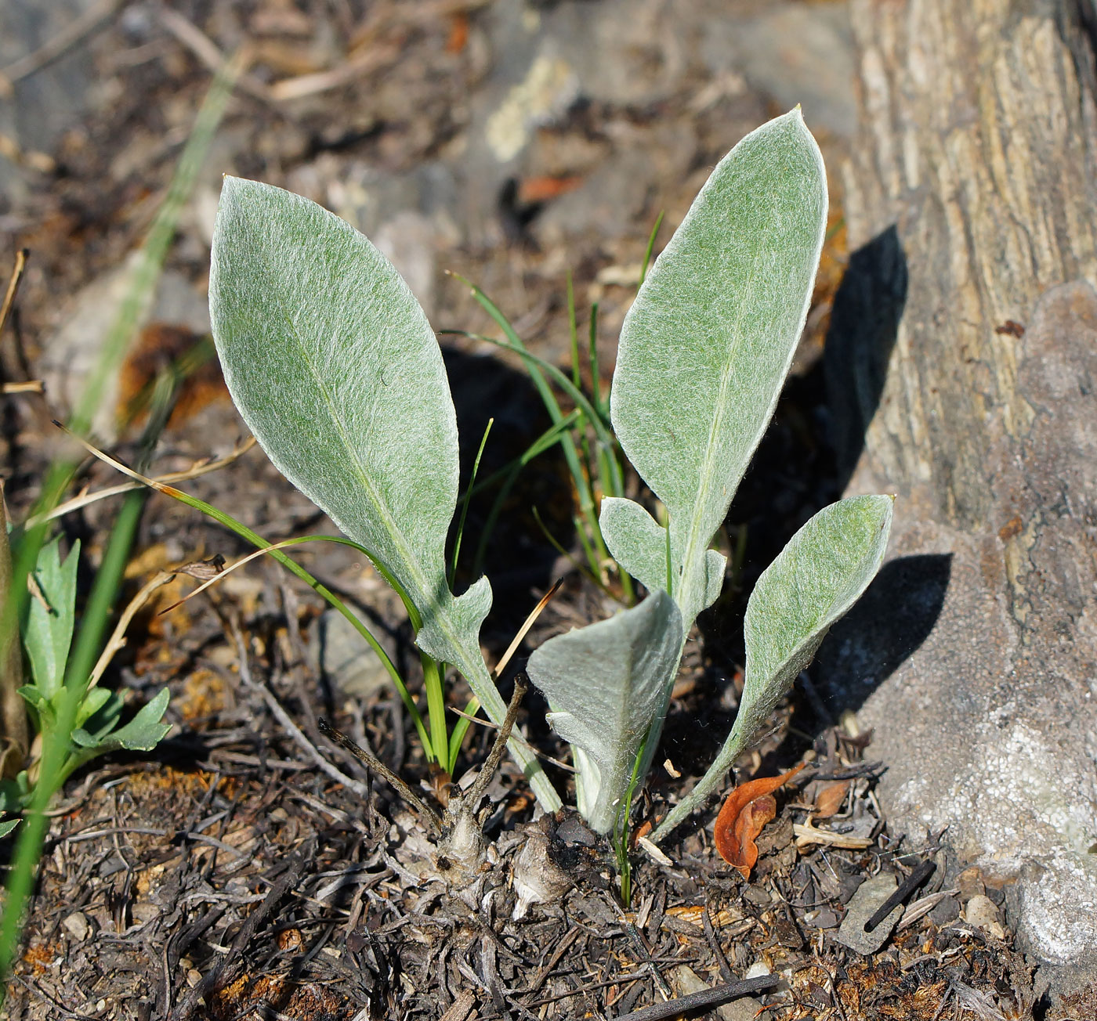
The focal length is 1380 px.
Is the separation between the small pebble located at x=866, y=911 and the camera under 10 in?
Yep
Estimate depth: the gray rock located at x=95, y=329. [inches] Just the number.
9.6
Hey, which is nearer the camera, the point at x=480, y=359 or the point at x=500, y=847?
point at x=500, y=847
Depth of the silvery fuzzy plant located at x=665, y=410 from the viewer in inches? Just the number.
6.3
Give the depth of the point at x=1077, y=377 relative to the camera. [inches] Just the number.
6.7
